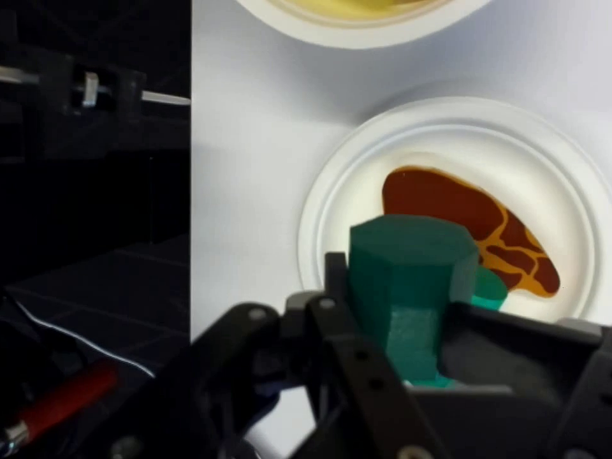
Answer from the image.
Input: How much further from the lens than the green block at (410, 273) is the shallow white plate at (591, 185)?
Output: 0.089 m
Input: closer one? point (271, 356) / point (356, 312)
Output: point (271, 356)
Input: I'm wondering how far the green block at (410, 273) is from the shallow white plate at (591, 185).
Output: 0.139 m
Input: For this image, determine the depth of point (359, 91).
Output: 0.242 m
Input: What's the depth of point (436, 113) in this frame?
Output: 0.222 m
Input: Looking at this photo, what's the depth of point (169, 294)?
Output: 1.228 m
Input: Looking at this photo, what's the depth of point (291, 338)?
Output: 0.119 m
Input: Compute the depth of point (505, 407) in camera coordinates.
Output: 0.090 m
